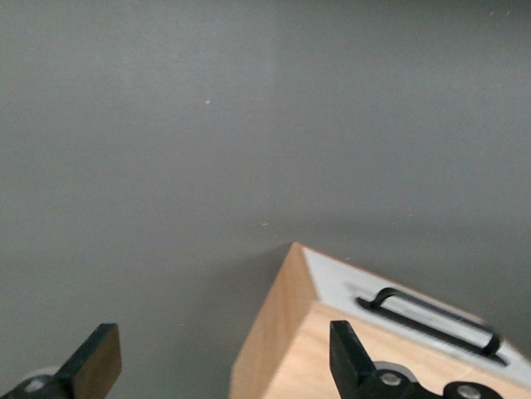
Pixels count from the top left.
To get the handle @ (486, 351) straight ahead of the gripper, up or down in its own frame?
Move the gripper down.
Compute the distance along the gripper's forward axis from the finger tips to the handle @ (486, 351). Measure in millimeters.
Estimated 271 mm.
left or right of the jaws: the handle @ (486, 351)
Right, no doubt.
